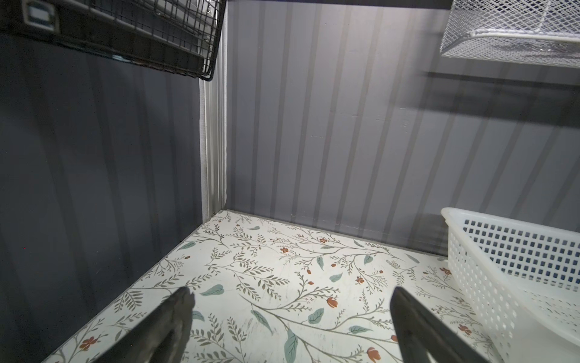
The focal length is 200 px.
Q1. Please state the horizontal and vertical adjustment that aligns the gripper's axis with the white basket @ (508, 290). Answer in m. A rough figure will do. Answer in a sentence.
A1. It's 0.23 meters to the right and 0.10 meters down in the gripper's frame.

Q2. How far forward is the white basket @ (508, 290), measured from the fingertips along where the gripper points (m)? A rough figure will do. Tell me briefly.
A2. Close to 0.08 meters.

